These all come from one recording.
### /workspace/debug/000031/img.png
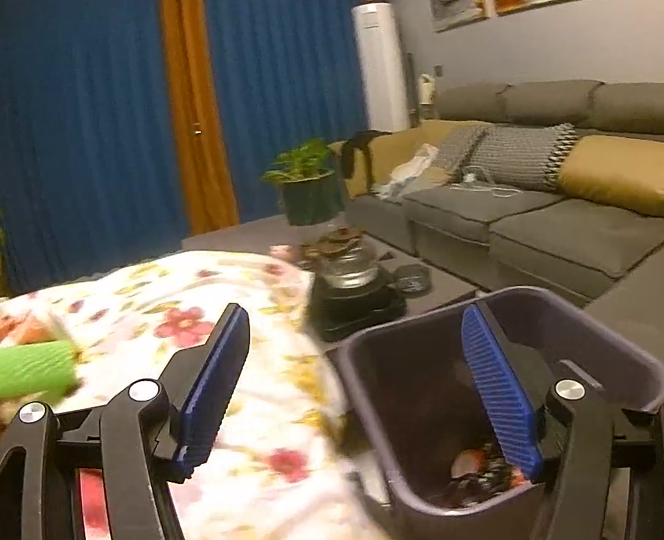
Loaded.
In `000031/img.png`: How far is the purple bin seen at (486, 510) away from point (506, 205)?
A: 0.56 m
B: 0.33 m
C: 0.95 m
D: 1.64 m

D

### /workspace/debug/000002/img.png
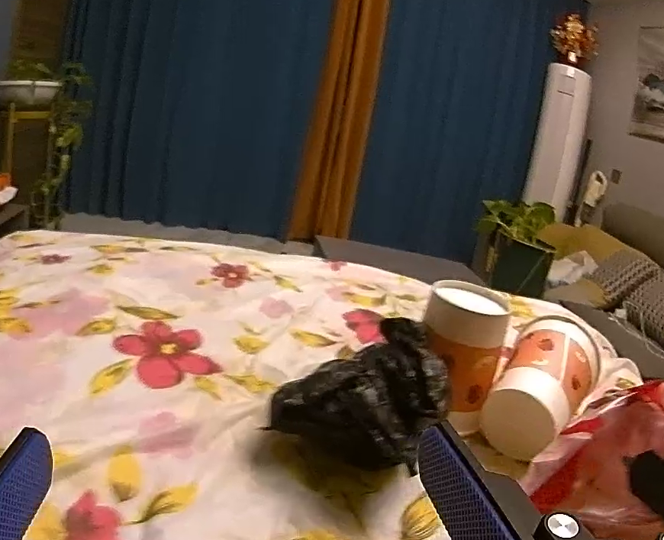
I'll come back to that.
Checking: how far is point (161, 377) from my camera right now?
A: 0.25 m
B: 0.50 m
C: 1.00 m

A

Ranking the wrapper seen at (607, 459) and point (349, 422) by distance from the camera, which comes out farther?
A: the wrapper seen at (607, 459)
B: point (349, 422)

B

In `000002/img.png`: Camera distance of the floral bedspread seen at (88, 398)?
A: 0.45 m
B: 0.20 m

B

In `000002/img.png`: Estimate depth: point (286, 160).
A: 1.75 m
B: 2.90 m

B

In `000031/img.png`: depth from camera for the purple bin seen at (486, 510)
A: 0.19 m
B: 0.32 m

A

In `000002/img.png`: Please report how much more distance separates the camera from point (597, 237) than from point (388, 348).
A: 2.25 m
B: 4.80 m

A

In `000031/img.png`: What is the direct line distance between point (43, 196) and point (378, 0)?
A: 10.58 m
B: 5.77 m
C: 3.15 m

C

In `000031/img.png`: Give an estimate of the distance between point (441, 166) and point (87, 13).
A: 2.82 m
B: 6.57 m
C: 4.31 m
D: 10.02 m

A

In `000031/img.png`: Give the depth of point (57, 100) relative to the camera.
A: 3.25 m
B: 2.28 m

B

